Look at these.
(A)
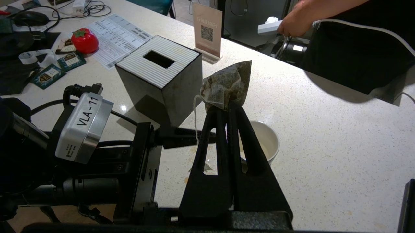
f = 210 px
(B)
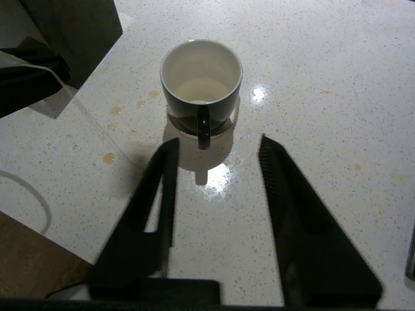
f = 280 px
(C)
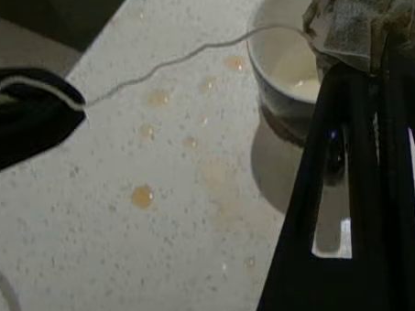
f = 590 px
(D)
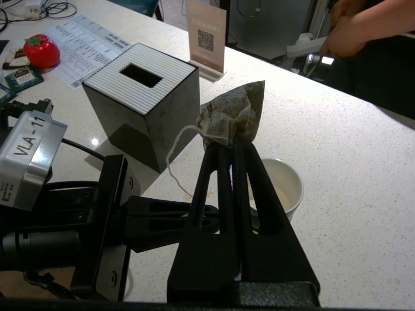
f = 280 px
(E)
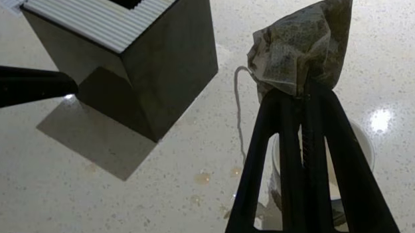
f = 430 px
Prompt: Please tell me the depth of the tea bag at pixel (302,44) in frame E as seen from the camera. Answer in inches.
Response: 5.4 inches or so.

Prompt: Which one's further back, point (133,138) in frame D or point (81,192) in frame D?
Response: Point (133,138) in frame D is farther.

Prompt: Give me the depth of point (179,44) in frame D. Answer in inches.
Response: The camera is 29.6 inches from point (179,44) in frame D.

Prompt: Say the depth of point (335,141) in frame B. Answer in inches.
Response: About 14.6 inches.

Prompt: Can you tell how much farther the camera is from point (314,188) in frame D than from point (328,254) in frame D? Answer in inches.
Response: Point (314,188) in frame D sits 2.6 inches further back.

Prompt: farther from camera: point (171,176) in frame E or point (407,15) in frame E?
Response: That's point (407,15) in frame E.

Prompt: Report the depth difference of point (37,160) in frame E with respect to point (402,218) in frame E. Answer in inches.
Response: My estimate is 4.4 inches.

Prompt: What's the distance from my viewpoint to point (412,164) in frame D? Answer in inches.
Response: About 19.7 inches.

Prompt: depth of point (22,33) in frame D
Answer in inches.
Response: Somewhere near 31.2 inches.

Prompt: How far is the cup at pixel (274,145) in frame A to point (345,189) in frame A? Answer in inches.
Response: It's about 7.3 inches.

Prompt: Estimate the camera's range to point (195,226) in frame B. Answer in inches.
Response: I'd estimate 13.0 inches.

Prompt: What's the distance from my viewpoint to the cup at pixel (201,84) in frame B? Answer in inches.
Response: That's 14.3 inches.

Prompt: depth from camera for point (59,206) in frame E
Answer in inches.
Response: Roughly 19.2 inches.

